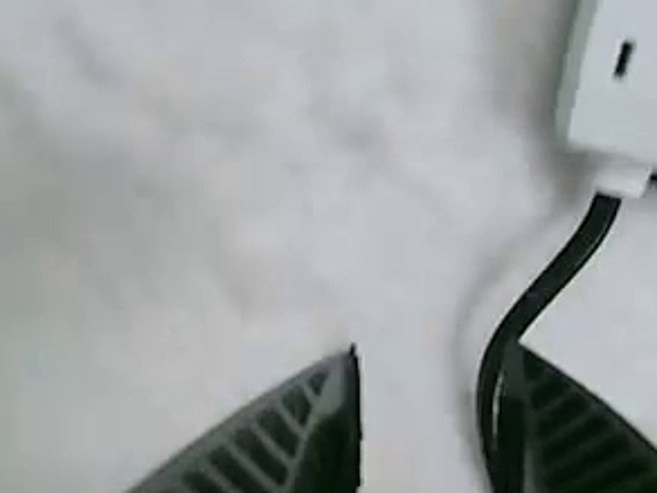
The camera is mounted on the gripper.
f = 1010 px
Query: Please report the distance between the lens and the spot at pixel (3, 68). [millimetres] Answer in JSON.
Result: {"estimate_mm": 205}
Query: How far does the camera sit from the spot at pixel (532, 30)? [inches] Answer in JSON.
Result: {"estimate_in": 7.2}
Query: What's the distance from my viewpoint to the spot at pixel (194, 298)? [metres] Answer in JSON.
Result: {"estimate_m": 0.217}
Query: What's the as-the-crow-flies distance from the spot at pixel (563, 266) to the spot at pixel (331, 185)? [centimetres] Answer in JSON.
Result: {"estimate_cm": 4.9}
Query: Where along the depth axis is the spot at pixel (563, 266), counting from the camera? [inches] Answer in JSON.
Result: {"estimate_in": 7.8}
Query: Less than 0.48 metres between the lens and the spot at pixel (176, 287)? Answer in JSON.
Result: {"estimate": true}
